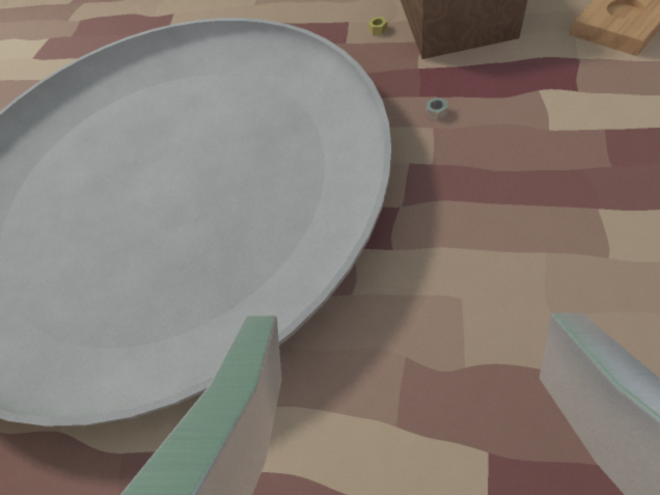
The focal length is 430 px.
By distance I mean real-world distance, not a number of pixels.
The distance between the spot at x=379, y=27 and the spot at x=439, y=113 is 0.080 metres.
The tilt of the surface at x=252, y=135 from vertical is 90°.
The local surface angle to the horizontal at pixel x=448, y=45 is 90°.
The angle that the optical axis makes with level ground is 57°.
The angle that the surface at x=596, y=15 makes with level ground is 0°.
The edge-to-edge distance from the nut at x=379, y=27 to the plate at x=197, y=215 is 0.037 metres.
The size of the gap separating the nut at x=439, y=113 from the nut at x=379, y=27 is 0.069 metres.
